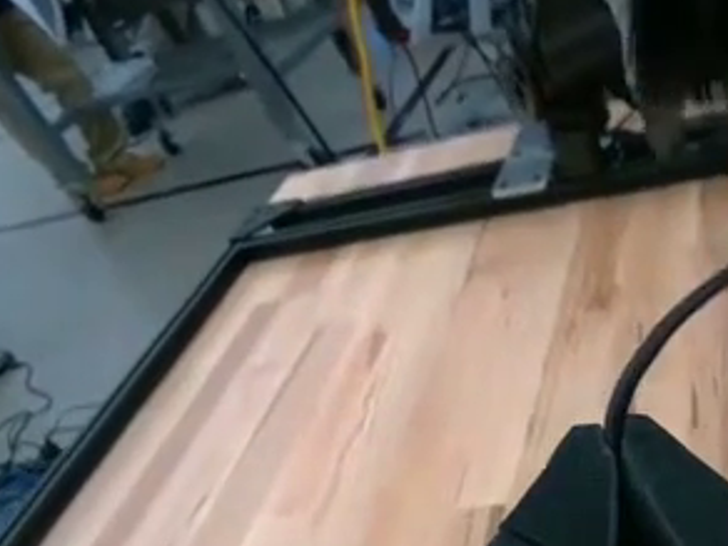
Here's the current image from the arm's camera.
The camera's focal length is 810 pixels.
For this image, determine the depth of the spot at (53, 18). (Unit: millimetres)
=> 3882 millimetres
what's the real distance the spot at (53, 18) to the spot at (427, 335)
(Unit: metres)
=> 3.708 metres
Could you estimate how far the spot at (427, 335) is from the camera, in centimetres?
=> 61.8 centimetres
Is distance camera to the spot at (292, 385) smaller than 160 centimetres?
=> yes
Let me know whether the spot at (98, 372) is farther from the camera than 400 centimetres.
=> no
